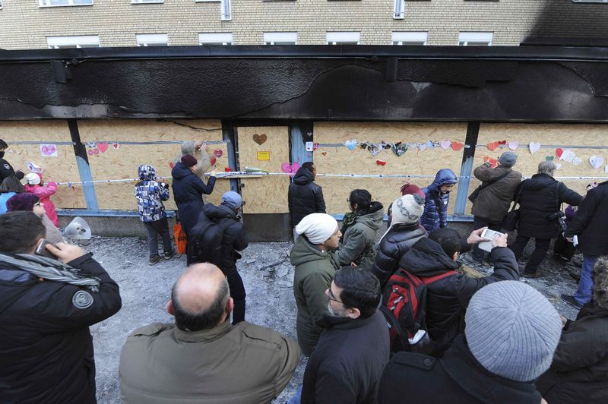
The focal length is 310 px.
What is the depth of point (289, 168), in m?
6.332
